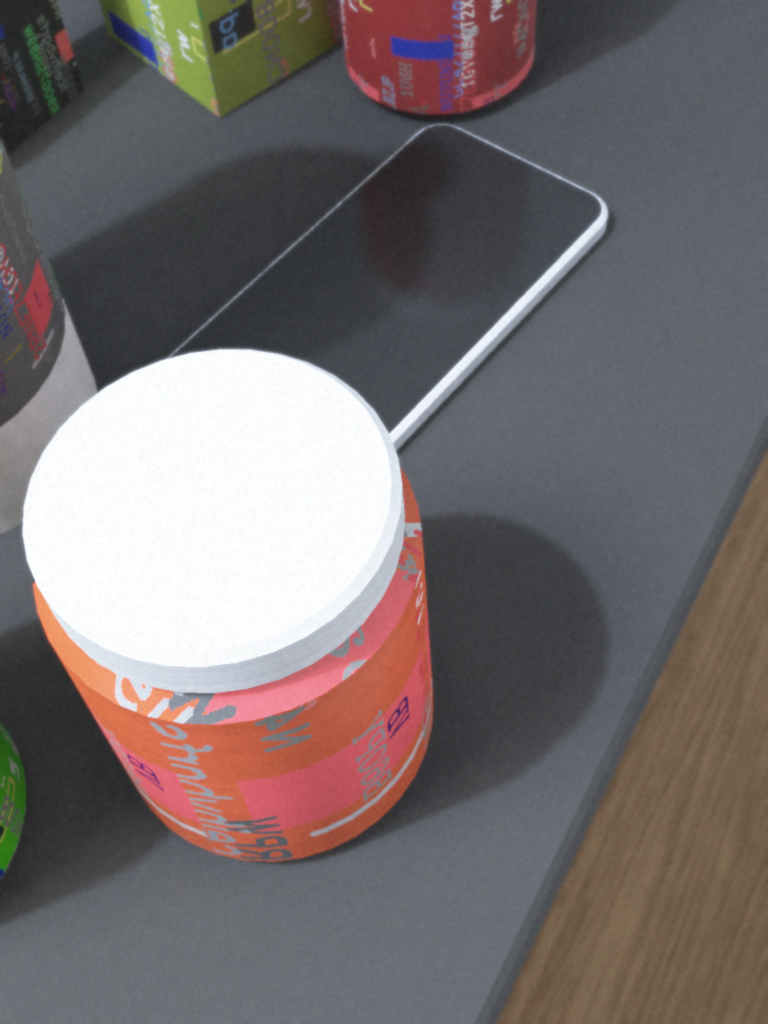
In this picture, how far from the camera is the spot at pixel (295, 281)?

Around 41.4 cm

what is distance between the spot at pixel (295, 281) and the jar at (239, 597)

Around 19.7 cm

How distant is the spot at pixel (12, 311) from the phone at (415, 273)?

Around 13.4 cm

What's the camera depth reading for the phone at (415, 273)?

Around 41.3 cm

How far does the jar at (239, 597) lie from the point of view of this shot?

Around 23.9 cm

